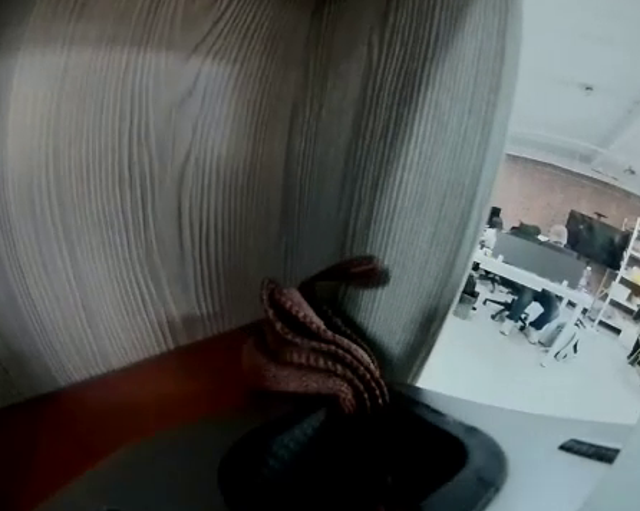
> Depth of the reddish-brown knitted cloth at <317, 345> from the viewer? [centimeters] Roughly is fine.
9
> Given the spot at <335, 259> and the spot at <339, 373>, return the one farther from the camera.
spot at <335, 259>
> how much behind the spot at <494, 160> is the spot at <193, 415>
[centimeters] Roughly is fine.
5
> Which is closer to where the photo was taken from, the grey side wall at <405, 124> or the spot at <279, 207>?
grey side wall at <405, 124>
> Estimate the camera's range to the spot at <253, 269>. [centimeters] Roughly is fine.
16
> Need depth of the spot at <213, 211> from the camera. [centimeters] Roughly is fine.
13
